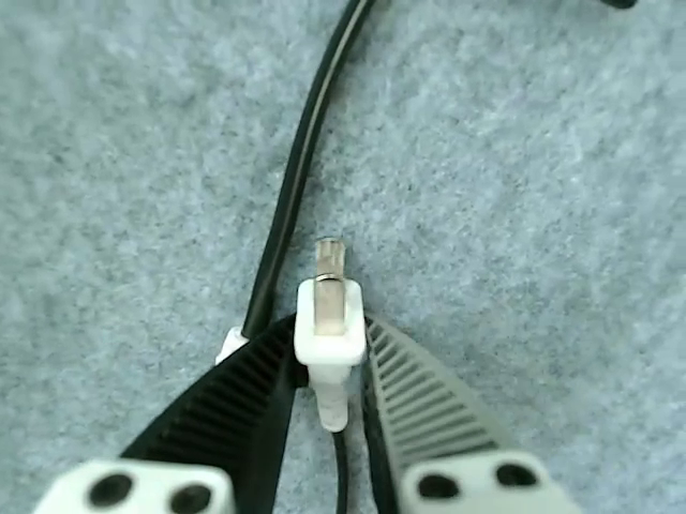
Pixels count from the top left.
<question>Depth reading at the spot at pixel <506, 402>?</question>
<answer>14.1 centimetres</answer>
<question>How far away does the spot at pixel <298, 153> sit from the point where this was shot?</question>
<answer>9.1 centimetres</answer>
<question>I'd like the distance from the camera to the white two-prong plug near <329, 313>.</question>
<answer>9.9 centimetres</answer>
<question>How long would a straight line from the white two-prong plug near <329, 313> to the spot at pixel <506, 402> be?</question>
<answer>7.2 centimetres</answer>
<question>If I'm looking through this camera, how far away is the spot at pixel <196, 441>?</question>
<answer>8.5 centimetres</answer>
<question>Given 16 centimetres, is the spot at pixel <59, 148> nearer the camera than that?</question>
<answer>yes</answer>
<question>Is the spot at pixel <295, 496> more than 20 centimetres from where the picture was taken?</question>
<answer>no</answer>
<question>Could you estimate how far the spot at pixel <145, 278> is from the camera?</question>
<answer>10.6 centimetres</answer>
